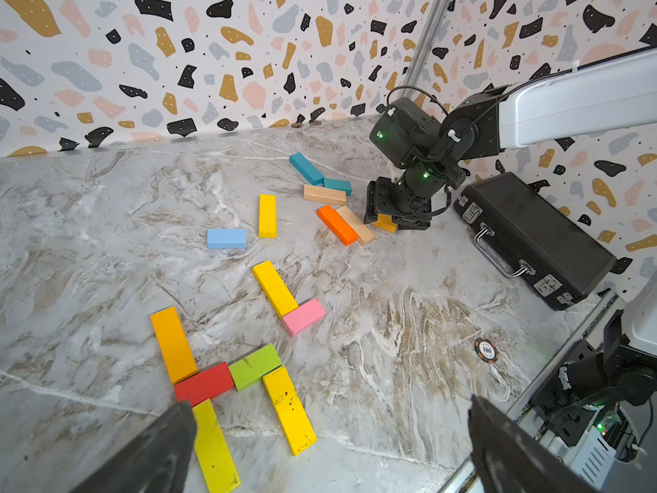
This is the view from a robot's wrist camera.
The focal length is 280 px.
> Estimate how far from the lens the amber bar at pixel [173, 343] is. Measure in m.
0.337 metres
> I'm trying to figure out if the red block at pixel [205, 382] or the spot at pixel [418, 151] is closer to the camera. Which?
The red block at pixel [205, 382]
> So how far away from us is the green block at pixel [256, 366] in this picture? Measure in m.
0.342 metres
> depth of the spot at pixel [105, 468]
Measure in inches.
2.6 inches
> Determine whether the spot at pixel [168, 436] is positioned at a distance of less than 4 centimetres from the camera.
No
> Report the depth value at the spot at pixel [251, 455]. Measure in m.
0.300 metres
